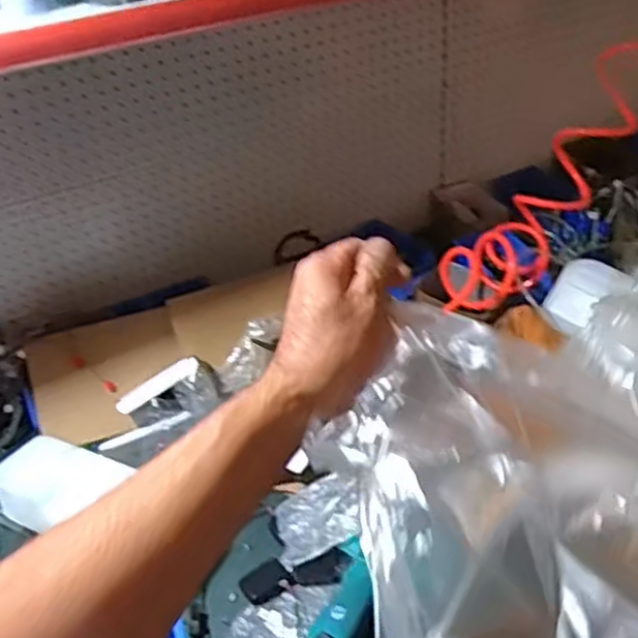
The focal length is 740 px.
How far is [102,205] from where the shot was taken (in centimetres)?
123.3

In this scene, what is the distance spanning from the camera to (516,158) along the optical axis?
5.436ft

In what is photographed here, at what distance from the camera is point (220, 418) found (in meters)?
0.417

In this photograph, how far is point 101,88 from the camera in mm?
1140

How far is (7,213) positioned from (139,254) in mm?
224

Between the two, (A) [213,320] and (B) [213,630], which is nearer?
(B) [213,630]

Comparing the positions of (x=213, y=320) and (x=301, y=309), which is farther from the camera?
(x=213, y=320)

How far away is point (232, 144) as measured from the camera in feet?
4.225

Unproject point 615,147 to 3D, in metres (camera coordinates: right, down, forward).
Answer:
(0.690, -0.400, 1.698)

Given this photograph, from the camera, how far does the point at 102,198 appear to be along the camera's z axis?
48.28 inches

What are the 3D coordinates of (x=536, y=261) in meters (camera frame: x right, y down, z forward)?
(0.365, -0.098, 1.243)

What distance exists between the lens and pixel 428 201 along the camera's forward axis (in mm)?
1521

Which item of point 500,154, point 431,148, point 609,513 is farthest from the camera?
point 500,154

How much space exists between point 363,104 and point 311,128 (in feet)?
0.374

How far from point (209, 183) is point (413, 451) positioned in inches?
38.26

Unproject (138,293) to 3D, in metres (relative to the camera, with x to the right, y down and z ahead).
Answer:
(-0.321, -0.047, 1.325)

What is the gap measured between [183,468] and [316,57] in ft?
3.399

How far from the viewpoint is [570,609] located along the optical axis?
1.354 ft

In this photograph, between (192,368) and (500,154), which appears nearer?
(192,368)

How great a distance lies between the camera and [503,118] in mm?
1560

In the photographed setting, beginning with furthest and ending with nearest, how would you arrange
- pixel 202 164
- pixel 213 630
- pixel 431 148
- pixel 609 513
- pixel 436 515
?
pixel 431 148 > pixel 202 164 > pixel 213 630 > pixel 609 513 > pixel 436 515

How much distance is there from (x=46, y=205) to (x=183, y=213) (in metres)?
0.226

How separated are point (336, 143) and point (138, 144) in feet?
1.263
